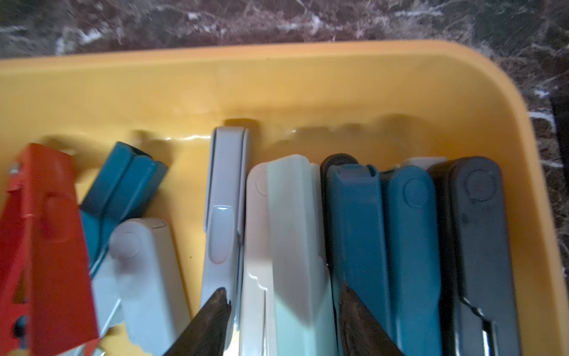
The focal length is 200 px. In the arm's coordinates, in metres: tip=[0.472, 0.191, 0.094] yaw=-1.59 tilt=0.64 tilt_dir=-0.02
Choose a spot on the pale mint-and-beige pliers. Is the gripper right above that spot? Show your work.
Pale mint-and-beige pliers: at (289, 216)
Spot straight below the gripper: (282, 283)
Error right in the picture: about 0.004 m
Error up in the picture: about 0.036 m
Picture right, in the arm's axes = (cos(yaw), sin(yaw)) = (cos(-1.59), sin(-1.59)) = (-0.019, -1.000)
Picture up, in the arm's axes = (-sin(yaw), cos(yaw)) = (1.000, -0.019)
Move = error right * picture right + error up * picture up = 0.004 * (-0.019, -1.000) + 0.036 * (1.000, -0.019) = (0.036, -0.005) m
Goal = tip + move = (0.472, 0.191) + (0.036, -0.005) = (0.508, 0.186) m
Distance to move = sqrt(0.036^2 + (-0.005)^2) = 0.036 m
Lined up (within 0.02 m)? 0.036 >= 0.02, so no
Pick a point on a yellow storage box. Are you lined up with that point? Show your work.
Yellow storage box: at (277, 86)
Spot straight below the gripper: (282, 283)
Error right in the picture: about -0.004 m
Error up in the picture: about 0.113 m
Picture right, in the arm's axes = (cos(yaw), sin(yaw)) = (cos(-1.59), sin(-1.59)) = (-0.019, -1.000)
Picture up, in the arm's axes = (-sin(yaw), cos(yaw)) = (1.000, -0.019)
Move = error right * picture right + error up * picture up = -0.004 * (-0.019, -1.000) + 0.113 * (1.000, -0.019) = (0.113, 0.002) m
Goal = tip + move = (0.472, 0.191) + (0.113, 0.002) = (0.585, 0.193) m
Distance to move = sqrt(0.113^2 + 0.002^2) = 0.113 m
Lined up (within 0.02 m)? 0.113 >= 0.02, so no
